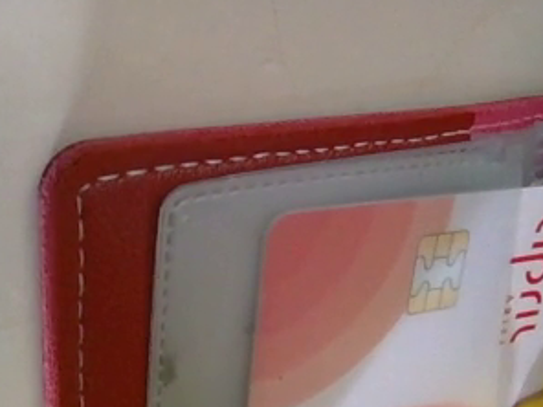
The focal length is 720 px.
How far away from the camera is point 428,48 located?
0.093m

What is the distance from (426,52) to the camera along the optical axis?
3.66 inches

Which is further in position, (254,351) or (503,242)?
(503,242)

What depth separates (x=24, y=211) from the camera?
6.5 cm

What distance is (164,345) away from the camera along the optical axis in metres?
0.081

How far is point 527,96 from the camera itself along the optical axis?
0.111m

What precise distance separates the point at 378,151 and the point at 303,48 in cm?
1.9

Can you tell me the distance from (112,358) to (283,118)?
3.2cm

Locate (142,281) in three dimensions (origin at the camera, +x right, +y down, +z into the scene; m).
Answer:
(-0.014, 0.008, 0.076)

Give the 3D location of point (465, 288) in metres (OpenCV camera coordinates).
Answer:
(0.028, 0.013, 0.108)

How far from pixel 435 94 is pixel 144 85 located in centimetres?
4.4

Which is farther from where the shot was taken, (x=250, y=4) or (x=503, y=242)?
(x=503, y=242)

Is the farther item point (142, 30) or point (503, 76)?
point (503, 76)

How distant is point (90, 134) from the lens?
66 millimetres

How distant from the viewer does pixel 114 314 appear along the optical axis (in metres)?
0.075

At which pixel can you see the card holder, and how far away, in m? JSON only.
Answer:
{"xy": [61, 336], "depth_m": 0.072}

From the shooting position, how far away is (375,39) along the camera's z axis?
86 millimetres

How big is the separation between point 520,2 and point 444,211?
1.17 inches
